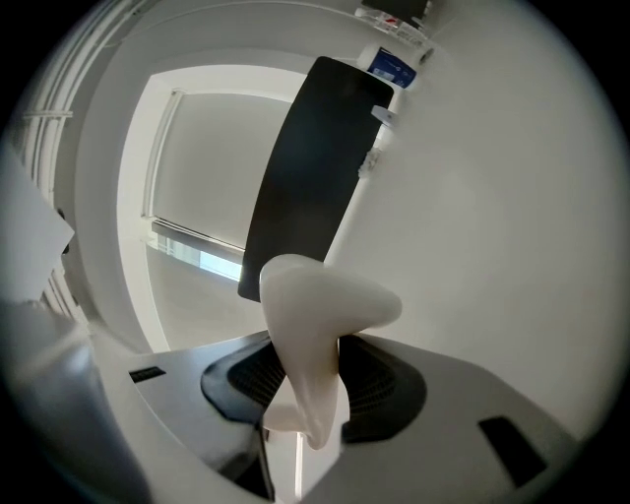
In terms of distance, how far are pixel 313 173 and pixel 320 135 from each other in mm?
101

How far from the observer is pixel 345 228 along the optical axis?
40.2 centimetres

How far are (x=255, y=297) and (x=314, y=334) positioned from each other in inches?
17.80

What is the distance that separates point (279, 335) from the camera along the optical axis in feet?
0.262

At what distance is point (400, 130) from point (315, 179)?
0.233 metres

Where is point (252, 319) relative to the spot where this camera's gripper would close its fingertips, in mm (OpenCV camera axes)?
(-350, 324, 660)

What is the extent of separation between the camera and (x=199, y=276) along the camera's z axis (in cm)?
65.7

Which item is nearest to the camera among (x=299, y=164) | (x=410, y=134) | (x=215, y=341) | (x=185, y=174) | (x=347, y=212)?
(x=410, y=134)

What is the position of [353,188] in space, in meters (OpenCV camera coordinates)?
(0.102, -0.172, 0.367)

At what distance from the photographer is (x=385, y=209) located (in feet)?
0.818

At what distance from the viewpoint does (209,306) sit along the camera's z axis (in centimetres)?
72.6

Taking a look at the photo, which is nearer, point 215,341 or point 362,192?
point 362,192

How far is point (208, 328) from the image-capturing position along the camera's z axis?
0.788 metres

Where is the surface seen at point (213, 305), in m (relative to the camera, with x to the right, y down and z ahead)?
(-0.584, 0.300, 0.724)

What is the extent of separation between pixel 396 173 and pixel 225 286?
823 mm

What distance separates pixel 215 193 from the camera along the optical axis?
0.570m

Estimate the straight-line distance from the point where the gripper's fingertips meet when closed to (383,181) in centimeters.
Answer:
30.8

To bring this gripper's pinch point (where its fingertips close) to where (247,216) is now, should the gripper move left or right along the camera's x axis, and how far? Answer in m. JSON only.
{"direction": "left", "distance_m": 0.295}

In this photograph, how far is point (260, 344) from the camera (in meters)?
0.071

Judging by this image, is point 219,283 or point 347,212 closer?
point 347,212

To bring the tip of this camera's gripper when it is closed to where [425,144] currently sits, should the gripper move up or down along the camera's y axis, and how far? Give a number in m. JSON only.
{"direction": "up", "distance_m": 0.224}

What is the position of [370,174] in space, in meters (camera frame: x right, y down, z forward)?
(0.142, -0.202, 0.342)

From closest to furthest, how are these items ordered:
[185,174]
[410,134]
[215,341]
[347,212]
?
1. [410,134]
2. [347,212]
3. [185,174]
4. [215,341]

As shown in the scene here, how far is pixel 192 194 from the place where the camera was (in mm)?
558

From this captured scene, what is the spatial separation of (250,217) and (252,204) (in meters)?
0.058

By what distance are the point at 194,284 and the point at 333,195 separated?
2.748ft

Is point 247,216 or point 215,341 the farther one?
point 215,341
